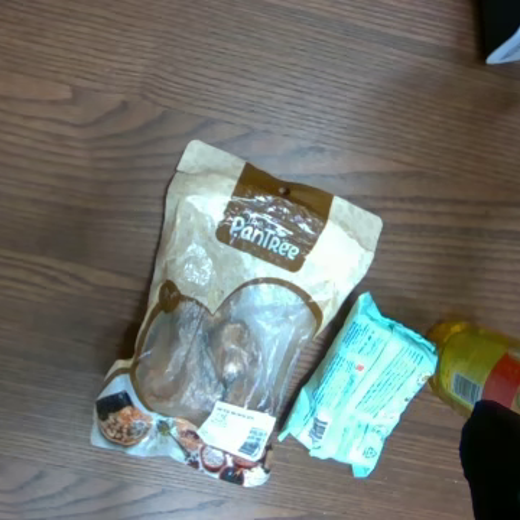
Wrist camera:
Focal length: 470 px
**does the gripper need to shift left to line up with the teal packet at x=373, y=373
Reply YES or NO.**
NO

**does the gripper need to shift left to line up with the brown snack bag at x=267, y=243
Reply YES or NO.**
NO

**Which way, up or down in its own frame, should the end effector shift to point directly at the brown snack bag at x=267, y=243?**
down

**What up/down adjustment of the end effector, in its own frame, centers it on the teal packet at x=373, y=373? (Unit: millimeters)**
down: 149

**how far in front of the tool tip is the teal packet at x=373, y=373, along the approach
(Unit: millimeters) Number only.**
198

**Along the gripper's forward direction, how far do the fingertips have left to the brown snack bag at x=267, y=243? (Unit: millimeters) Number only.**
238

